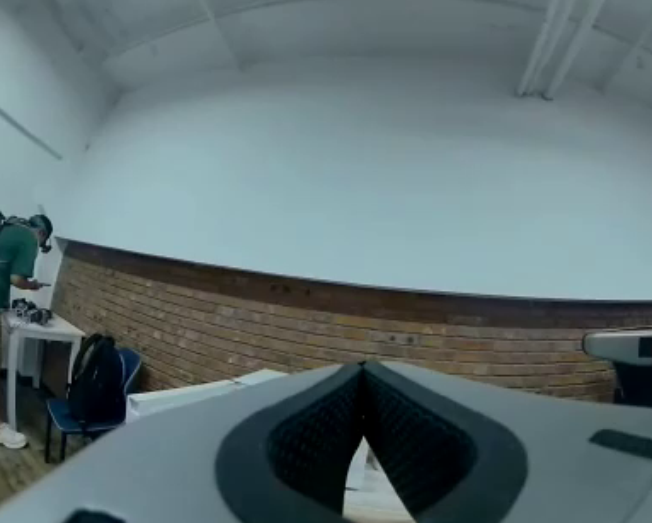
Next: depth of the point at (312, 108) minus depth of the point at (496, 280).
[A] 28 cm [B] 49 cm [C] 84 cm
Answer: B
Need depth of the point at (480, 108) from the camera.
[A] 74 cm [B] 223 cm [C] 128 cm
Answer: C
Give me the range from the camera to the point at (390, 254).
[A] 936 cm [B] 235 cm [C] 469 cm [D] 118 cm
Answer: D
Tell me how far into the scene the point at (412, 295) sits, measured from the camera.
[A] 26 cm [B] 56 cm [C] 12 cm [D] 124 cm
Answer: D
Need depth of the point at (305, 244) from the camera.
[A] 128 cm [B] 254 cm
Answer: A
